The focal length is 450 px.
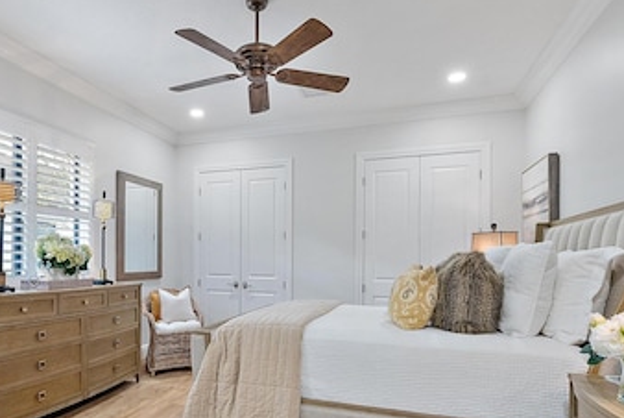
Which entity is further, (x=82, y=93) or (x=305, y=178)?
(x=305, y=178)

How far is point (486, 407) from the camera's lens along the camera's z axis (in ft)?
6.75

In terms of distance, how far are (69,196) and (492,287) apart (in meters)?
3.41

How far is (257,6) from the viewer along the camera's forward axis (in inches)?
115

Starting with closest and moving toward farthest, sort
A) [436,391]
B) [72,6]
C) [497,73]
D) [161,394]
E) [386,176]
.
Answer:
[436,391], [72,6], [161,394], [497,73], [386,176]

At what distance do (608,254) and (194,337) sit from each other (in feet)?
7.18

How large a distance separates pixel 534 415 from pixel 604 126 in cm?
181

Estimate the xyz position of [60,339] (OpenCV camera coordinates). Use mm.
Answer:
(-1818, 932, 2880)

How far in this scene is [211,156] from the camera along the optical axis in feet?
18.3

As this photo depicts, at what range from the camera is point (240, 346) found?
7.74ft

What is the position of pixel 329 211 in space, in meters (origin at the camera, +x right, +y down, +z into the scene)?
(0.14, 0.07, 5.21)

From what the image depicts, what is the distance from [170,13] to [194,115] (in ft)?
6.69

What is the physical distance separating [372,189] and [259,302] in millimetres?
1826

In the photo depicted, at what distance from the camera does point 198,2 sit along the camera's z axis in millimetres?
2891

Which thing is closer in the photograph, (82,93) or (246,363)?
(246,363)

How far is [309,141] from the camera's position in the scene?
17.6 feet

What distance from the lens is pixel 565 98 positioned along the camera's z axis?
3.71m

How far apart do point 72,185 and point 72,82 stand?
2.94 feet

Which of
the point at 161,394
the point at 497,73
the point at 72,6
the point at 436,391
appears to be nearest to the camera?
the point at 436,391

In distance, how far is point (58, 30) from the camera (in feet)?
10.1

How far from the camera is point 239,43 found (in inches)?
136

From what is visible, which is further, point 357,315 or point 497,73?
point 497,73

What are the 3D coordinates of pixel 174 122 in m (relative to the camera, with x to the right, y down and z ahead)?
(-1.66, -0.98, 5.24)
